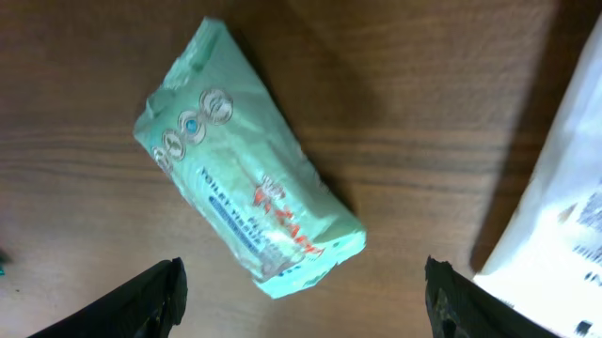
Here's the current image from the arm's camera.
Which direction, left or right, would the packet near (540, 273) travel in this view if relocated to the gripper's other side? left
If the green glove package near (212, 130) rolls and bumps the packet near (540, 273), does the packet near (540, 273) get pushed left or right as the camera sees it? right
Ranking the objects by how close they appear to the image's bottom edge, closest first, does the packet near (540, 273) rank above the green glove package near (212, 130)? yes
